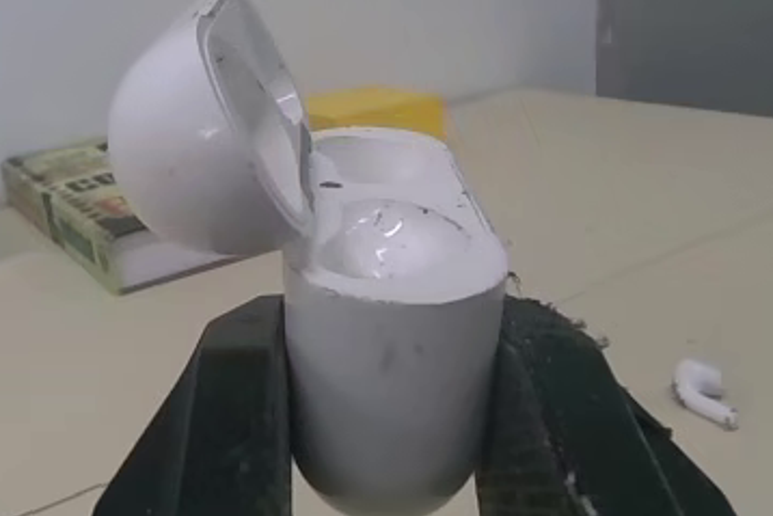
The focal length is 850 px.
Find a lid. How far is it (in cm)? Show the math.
Position in the image: (210, 143)
Edges: (160, 38), (261, 251)
Apparent span = sqrt((261 - 160)^2 + (251 - 38)^2) = 236 px
True span: about 2.0 cm
Depth = focal length * true span / apparent span = 850 * 2.0 / 236 = 7.2 cm
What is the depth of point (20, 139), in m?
0.607
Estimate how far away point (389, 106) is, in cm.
61.8
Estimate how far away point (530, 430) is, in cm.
6.9
